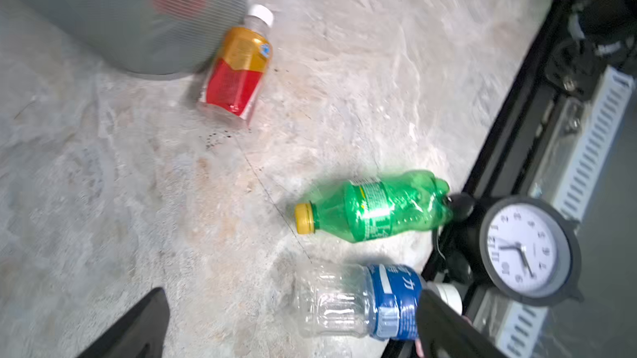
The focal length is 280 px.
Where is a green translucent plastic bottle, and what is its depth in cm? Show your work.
Pixel: (372, 208)
Opposite edges: (295, 220), (443, 197)
Span in pixels = sqrt((443 - 295)^2 + (220 - 197)^2) = 150 px
Actual span ≈ 15.4 cm
Depth = focal length * actual span / span in pixels = 280 * 15.4 / 150 = 28.7 cm
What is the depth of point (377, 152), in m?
0.339
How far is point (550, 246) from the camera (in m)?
0.294
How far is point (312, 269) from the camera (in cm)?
31.1
